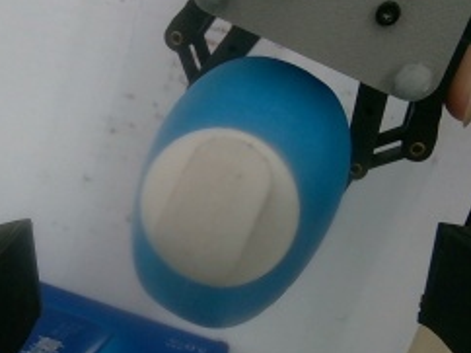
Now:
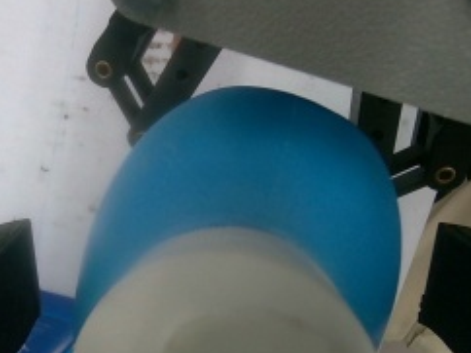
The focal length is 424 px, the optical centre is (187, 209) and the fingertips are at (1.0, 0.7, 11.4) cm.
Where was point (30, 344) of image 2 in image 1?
[62, 342]
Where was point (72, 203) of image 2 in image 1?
[110, 212]
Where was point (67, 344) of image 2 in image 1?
[100, 343]
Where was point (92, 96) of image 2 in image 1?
[139, 113]
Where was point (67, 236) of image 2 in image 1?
[102, 243]
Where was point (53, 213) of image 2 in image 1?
[91, 220]
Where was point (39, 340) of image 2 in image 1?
[73, 339]
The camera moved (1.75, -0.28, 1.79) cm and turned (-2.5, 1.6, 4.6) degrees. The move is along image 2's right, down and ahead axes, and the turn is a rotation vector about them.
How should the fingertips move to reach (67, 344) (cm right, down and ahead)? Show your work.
Match in image 1: (100, 343)
Lens distortion: small
Without the rotation = (100, 343) rotated by (2.5, -1.6, -4.6) degrees = (99, 331)
Parallax in x = 99 - 67 = 32 px
Pixels from centre = 99 - 187 = -88 px
Depth = (focal length * move right - pixels from centre * move ahead) / parallax = (424 * 1.75 - (-88) * 1.79) / 32 = (742 - (-157.52)) / 32 = 899.52 / 32 = 28.1 cm
Right of the camera = (x - centre x) * depth / focal length = (67 - 187) * 28.1 / 424 = -8.0 cm
Down from the camera = (y - centre y) * depth / focal length = (344 - 209) * 28.1 / 424 = 8.9 cm
Offset = (right, down, depth) - fingertips = (-8.0, 8.9, 28.1) - (1.0, 0.7, 11.4) = (-9.0, 8.2, 16.7) cm
If I closed now, would that point be between the fingertips? no
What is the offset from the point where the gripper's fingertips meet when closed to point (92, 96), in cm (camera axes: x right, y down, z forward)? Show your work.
Match in image 1: (139, 113)
Lens distortion: small
Without the rotation = (139, 113) rotated by (2.5, -1.6, -4.6) degrees = (118, 98)
Parallax in x = 118 - 92 = 26 px
Pixels from centre = 118 - 187 = -69 px
Depth = (focal length * move right - pixels from centre * move ahead) / parallax = (424 * 1.75 - (-69) * 1.79) / 26 = (742 - (-123.51)) / 26 = 865.51 / 26 = 33.3 cm
Right of the camera = (x - centre x) * depth / focal length = (92 - 187) * 33.3 / 424 = -7.5 cm
Down from the camera = (y - centre y) * depth / focal length = (96 - 209) * 33.3 / 424 = -8.9 cm
Offset = (right, down, depth) - fingertips = (-7.5, -8.9, 33.3) - (1.0, 0.7, 11.4) = (-8.5, -9.6, 21.9) cm
If I closed now, would that point be between the fingertips? no
